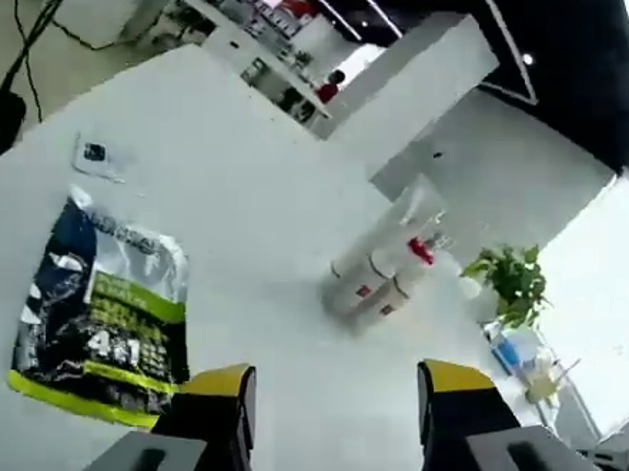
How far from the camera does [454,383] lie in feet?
0.276

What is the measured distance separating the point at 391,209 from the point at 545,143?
3149 millimetres

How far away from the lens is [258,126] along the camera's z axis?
660 millimetres

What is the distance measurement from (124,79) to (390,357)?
21.69 inches

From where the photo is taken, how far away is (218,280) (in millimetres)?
258

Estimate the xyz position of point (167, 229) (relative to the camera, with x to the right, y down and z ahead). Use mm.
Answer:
(-133, -5, 250)

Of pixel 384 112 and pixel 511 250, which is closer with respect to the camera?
pixel 511 250

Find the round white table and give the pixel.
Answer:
(248, 181)

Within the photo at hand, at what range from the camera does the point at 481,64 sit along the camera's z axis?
231.0 centimetres

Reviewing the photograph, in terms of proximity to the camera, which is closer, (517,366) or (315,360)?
(315,360)

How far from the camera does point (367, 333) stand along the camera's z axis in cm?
38.0

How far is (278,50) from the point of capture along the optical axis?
427.4 centimetres

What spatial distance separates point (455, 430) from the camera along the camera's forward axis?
62mm

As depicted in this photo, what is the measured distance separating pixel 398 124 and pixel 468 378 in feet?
9.564

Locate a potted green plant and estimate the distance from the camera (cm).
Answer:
[512, 279], 94.4 cm

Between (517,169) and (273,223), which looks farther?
(517,169)

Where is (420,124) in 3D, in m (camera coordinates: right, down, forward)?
(1.031, -1.091, 2.704)

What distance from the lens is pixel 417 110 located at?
2596mm

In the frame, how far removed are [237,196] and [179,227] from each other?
5.15 inches
